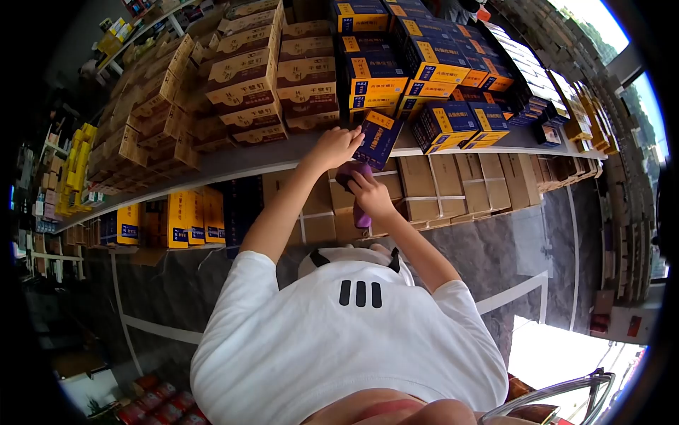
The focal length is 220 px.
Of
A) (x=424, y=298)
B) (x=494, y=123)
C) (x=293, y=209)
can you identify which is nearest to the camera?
(x=424, y=298)

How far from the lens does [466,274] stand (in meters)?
1.62

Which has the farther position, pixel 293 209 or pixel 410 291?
pixel 293 209

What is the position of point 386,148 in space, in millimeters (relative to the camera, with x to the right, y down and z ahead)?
(99, -147, 486)

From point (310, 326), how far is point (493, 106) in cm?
69.0

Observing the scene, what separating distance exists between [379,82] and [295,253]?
52.69 inches

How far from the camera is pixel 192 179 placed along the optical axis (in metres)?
0.60

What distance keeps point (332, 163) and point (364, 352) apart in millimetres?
328

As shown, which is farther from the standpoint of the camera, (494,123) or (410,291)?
(494,123)

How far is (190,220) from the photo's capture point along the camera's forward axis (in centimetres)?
102.2

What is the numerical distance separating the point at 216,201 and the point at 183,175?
0.88m

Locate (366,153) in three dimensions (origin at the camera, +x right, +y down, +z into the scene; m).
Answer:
(0.052, -0.135, 0.492)

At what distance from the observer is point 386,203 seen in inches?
18.51

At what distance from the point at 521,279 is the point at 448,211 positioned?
5.552 feet

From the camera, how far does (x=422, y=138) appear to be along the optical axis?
52.1 centimetres

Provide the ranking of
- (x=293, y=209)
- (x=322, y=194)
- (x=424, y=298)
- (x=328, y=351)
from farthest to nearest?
(x=322, y=194), (x=293, y=209), (x=424, y=298), (x=328, y=351)

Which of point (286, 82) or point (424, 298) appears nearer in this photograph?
point (424, 298)

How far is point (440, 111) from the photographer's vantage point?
1.453 feet

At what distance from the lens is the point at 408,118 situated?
55.6 cm

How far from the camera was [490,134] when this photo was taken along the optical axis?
46.3cm

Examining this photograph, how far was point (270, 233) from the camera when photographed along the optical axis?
0.38 m

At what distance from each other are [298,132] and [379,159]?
0.23 metres

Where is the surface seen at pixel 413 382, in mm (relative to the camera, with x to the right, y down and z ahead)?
(69, 168, 157)
